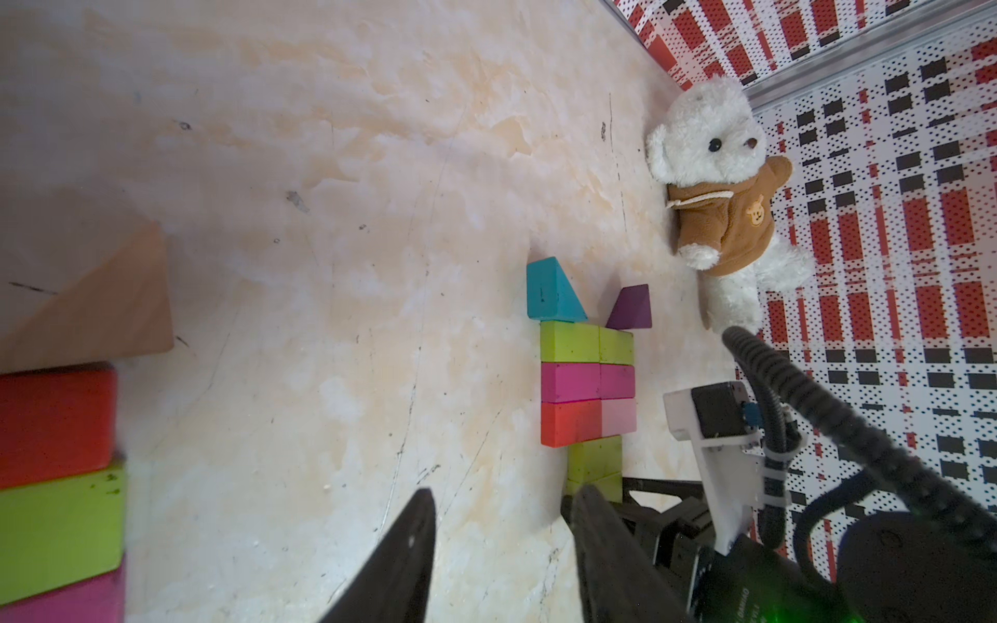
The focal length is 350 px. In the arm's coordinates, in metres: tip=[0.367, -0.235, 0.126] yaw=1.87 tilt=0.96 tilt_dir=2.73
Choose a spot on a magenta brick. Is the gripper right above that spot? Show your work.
Magenta brick: at (569, 381)
Spot straight below the gripper: (351, 450)
Error right in the image ≈ 0.157 m
Error up in the image ≈ 0.032 m
Image right, in the arm's axes = (cos(yaw), sin(yaw)) = (cos(1.87), sin(1.87)) = (-0.295, 0.956)
Image up, in the arm's axes = (-sin(yaw), cos(yaw)) = (-0.956, -0.295)
Move = error right × image right + error up × image up = 0.157 × (-0.295, 0.956) + 0.032 × (-0.956, -0.295) = (-0.077, 0.141) m
Target = tip + move = (0.367, -0.235) + (-0.077, 0.141) = (0.290, -0.094) m
Distance to move = √((-0.077)² + 0.141²) = 0.161 m
Lined up (within 0.02 m)? 0.161 ≥ 0.02, so no
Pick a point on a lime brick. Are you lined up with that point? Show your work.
Lime brick: at (569, 340)
Spot straight below the gripper: (351, 450)
Error right in the image ≈ 0.157 m
Error up in the image ≈ 0.061 m
Image right, in the arm's axes = (cos(yaw), sin(yaw)) = (cos(1.87), sin(1.87)) = (-0.295, 0.956)
Image up, in the arm's axes = (-sin(yaw), cos(yaw)) = (-0.956, -0.295)
Move = error right × image right + error up × image up = 0.157 × (-0.295, 0.956) + 0.061 × (-0.956, -0.295) = (-0.105, 0.132) m
Target = tip + move = (0.367, -0.235) + (-0.105, 0.132) = (0.262, -0.103) m
Distance to move = √((-0.105)² + 0.132²) = 0.169 m
Lined up (within 0.02 m)? 0.169 ≥ 0.02, so no
